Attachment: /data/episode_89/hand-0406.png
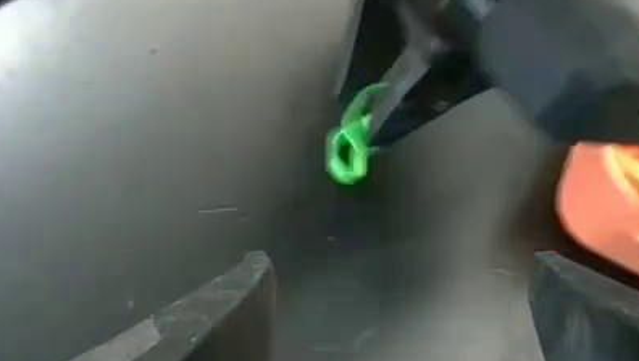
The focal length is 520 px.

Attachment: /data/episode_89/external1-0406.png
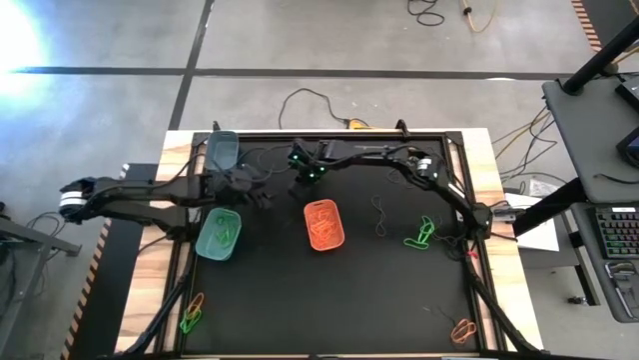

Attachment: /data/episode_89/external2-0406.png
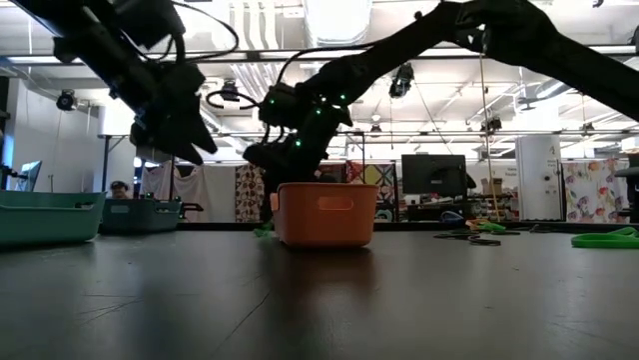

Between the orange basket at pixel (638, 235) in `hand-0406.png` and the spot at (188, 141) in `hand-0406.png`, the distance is 19.5 centimetres.
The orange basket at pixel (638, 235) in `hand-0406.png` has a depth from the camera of 19.7 centimetres.
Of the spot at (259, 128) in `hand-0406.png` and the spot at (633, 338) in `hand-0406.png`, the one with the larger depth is the spot at (259, 128) in `hand-0406.png`.
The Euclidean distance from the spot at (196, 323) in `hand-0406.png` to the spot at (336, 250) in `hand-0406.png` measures 15.2 centimetres.
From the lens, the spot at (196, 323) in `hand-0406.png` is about 7.4 centimetres away.
